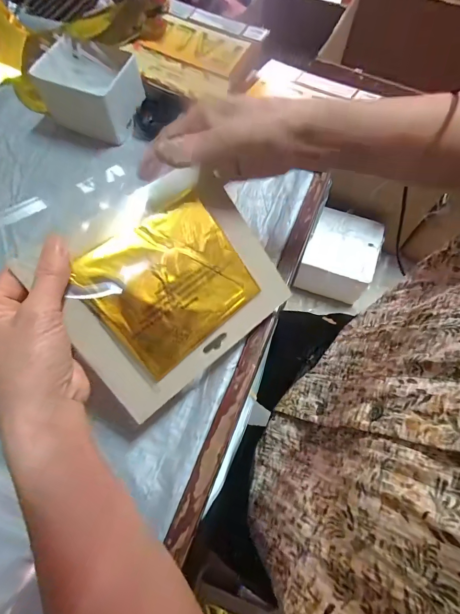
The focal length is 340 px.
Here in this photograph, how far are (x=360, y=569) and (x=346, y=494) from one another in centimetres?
4.3

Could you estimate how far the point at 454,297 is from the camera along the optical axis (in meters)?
0.252

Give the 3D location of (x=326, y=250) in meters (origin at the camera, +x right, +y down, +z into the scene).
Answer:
(0.305, -0.180, 1.075)

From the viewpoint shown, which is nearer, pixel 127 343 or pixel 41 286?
pixel 41 286

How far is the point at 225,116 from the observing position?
0.282m

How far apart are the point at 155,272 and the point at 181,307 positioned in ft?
0.124

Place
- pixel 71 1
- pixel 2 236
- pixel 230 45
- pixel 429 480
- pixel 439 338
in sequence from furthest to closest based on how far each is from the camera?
pixel 71 1 > pixel 230 45 > pixel 2 236 > pixel 439 338 > pixel 429 480

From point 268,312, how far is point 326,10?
121.1cm

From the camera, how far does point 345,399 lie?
309mm

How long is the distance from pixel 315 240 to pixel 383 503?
96.9 cm

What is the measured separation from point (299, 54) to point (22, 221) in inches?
47.80

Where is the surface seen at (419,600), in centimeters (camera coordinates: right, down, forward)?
(9.1, 14.0, 16.2)

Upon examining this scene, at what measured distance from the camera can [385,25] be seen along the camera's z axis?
42.16 inches

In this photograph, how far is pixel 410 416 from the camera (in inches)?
8.64

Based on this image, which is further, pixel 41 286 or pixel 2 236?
pixel 2 236

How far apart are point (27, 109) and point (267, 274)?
0.498 metres

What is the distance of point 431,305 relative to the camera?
0.875ft

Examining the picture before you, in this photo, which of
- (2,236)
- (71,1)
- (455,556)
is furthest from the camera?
(71,1)

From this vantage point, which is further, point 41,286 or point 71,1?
point 71,1

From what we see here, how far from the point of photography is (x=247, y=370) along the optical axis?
0.357m

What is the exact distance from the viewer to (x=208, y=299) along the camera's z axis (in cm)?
31.5

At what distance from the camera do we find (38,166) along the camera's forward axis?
1.658 feet

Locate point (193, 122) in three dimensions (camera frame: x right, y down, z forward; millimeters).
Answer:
(-32, -162, 298)
